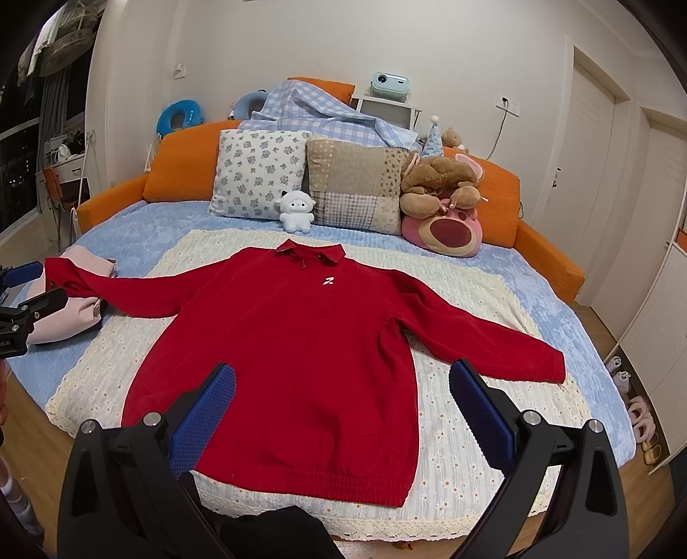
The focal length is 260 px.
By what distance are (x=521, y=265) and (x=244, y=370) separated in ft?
3.652

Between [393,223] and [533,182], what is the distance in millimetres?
1073

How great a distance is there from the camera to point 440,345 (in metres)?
0.482

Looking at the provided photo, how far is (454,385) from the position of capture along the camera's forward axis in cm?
10.4

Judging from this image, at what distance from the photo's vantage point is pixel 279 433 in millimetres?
330

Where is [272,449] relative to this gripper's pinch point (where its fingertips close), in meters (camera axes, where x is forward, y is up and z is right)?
(0.180, -0.192, -0.100)

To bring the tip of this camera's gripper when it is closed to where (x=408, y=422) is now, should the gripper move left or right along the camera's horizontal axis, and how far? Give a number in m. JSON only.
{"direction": "right", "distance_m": 0.099}

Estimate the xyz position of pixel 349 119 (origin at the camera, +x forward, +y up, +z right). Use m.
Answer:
(1.006, 0.737, 0.030)

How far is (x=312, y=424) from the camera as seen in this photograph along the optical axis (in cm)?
34.6

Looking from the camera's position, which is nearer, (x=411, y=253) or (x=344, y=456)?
(x=344, y=456)

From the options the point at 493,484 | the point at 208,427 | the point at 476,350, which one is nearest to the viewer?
the point at 208,427

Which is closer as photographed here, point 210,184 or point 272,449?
point 272,449

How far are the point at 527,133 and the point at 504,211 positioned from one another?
62.9cm

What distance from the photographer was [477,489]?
274 millimetres

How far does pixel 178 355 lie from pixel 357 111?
1.183 meters

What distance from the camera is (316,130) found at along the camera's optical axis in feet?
3.191

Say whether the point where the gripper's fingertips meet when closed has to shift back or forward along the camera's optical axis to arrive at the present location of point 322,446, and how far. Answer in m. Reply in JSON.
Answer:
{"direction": "forward", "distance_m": 0.192}

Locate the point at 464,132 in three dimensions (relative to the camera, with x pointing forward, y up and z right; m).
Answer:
(1.141, 0.827, 0.657)

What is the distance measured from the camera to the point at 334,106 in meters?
1.028

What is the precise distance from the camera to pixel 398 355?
0.467 m

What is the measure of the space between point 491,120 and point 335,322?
4.604 ft

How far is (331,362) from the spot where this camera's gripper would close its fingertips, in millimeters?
328

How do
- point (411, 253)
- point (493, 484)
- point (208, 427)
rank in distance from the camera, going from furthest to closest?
1. point (411, 253)
2. point (493, 484)
3. point (208, 427)

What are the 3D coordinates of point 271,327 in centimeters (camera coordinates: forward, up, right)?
(50.6, -8.3, -14.2)

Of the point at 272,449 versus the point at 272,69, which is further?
the point at 272,69

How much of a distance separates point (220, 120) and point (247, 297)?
127.2 cm

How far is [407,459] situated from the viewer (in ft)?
1.003
